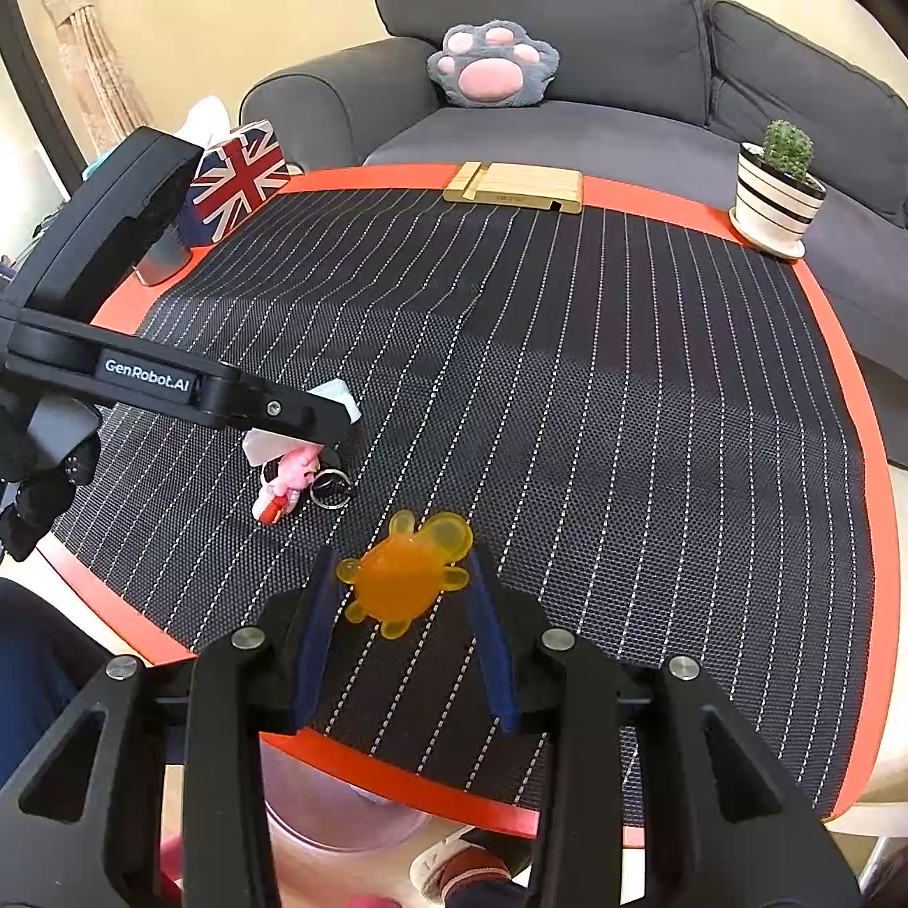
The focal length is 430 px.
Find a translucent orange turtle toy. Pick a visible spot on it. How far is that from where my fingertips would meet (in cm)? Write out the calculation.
Where the fingertips would meet: at (402, 571), depth: about 12.9 cm
Translucent orange turtle toy: at (403, 577), depth: about 11.7 cm
Ahead = object depth - fingertip depth = 11.7 - 12.9 = -1.2 cm
Right of the fingertips: about 0.0 cm
Down from the fingertips: about -0.2 cm
Distance = sqrt(ahead^2 + right^2 + down^2) = sqrt((-1.2)^2 + 0.0^2 + (-0.2)^2) = 1.2 cm
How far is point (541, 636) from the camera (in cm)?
7.8
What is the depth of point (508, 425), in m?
0.213
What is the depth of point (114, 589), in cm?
19.8
